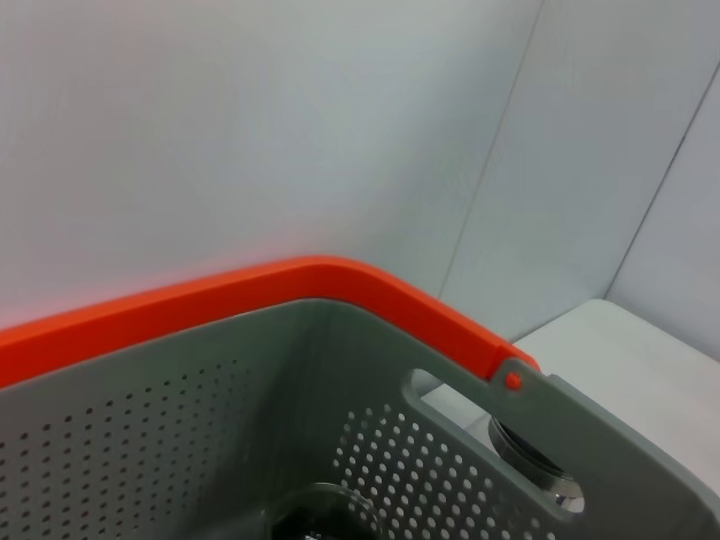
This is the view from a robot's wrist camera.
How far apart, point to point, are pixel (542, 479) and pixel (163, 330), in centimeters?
Approximately 21.8 centimeters.
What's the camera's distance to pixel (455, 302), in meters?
The camera is 0.576 meters from pixel (455, 302).
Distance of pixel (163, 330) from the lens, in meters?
It's roughly 0.329 meters from the lens.
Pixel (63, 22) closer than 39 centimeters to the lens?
Yes.
